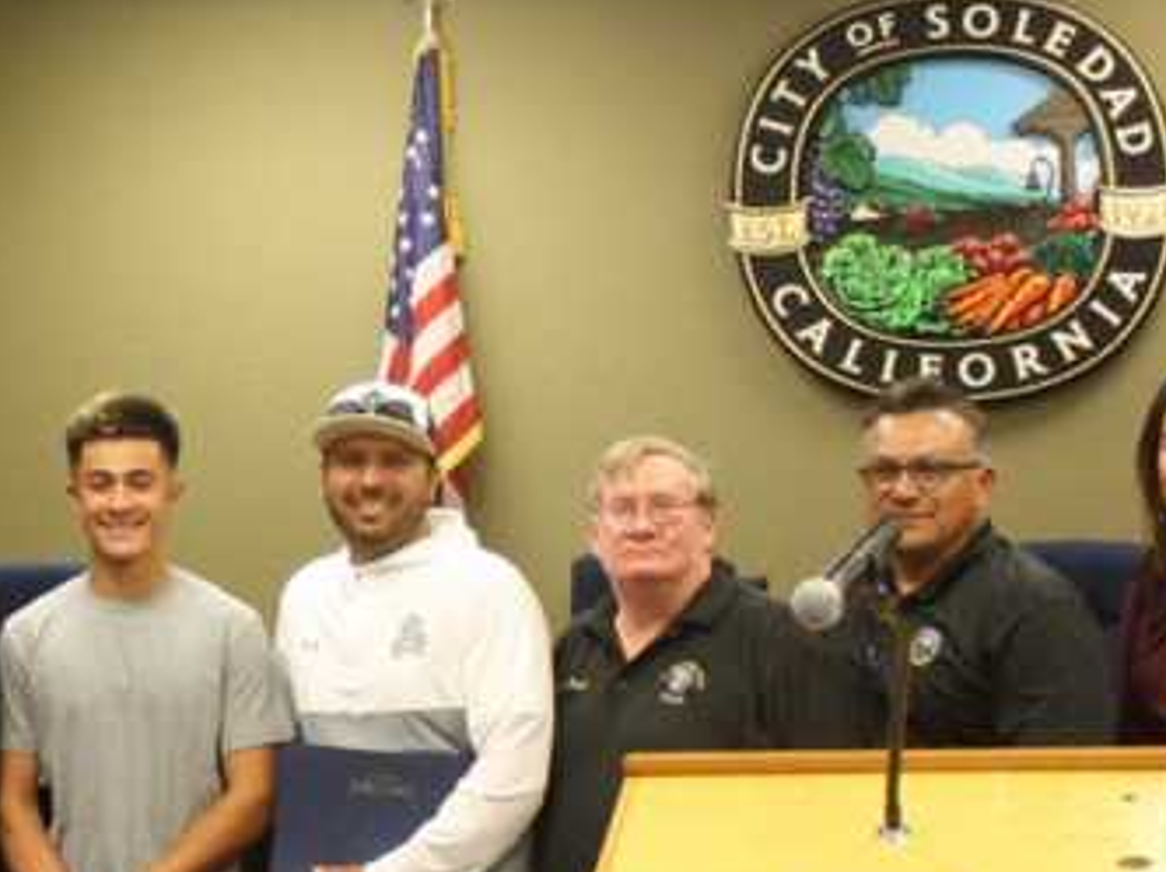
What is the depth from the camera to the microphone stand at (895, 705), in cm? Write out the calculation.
Opposite edges: (898, 596), (895, 842)
True span parallel to the image plane ≈ 22.8 cm
Span in the image = √((898 − 895)² + (842 − 596)²) = 246 px
Focal length ≈ 2950 px
Depth = focal length × true span / span in the image = 2950 × 22.8 / 246 = 273.4 cm
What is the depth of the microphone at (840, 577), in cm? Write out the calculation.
Opposite edges: (788, 612), (895, 529)
True span parallel to the image plane ≈ 11.8 cm
Span in the image = √((895 − 788)² + (612 − 529)²) = 135 px
Depth = focal length × true span / span in the image = 2950 × 11.8 / 135 = 257.9 cm
